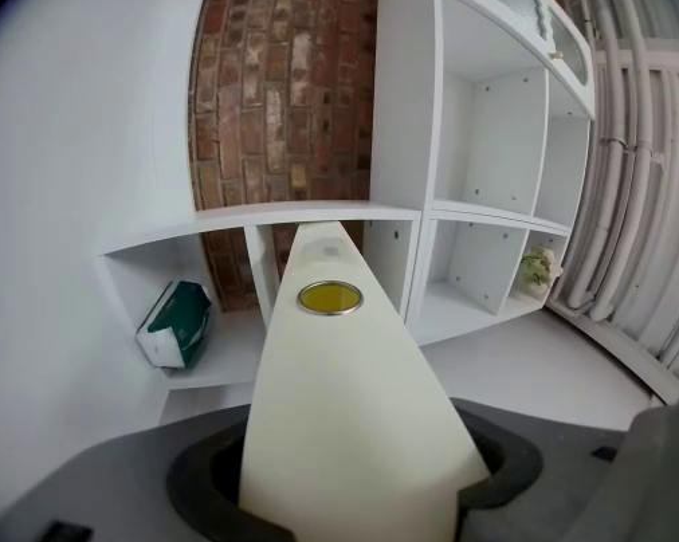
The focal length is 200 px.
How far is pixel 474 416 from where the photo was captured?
6.6 cm

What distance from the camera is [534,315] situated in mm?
1103

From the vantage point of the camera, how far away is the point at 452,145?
539 millimetres

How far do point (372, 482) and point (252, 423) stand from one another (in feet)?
0.172

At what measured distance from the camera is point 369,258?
1.784 ft

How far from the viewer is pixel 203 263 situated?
49.7 cm

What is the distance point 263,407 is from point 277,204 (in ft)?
1.309

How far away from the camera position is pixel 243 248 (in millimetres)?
594

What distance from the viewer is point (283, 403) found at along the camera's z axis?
76 millimetres

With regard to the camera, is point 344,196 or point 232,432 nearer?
point 232,432

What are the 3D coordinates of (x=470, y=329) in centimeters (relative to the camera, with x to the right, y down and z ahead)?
(36.8, 15.9, 48.6)

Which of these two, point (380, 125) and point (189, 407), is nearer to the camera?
point (380, 125)

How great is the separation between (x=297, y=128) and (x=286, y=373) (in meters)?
0.621

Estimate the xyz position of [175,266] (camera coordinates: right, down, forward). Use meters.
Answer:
(-0.417, -0.022, 0.451)

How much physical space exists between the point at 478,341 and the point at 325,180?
1.070m

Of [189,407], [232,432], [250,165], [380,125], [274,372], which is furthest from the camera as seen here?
[189,407]

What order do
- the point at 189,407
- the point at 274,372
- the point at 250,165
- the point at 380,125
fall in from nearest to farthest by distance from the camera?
the point at 274,372
the point at 380,125
the point at 250,165
the point at 189,407

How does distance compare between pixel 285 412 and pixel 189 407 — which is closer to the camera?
pixel 285 412

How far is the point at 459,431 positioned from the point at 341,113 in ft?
2.282

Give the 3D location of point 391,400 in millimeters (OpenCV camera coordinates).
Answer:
(22, 56, 75)

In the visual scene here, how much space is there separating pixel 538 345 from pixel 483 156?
1.136 meters

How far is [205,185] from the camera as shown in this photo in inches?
20.06

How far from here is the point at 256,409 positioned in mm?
74
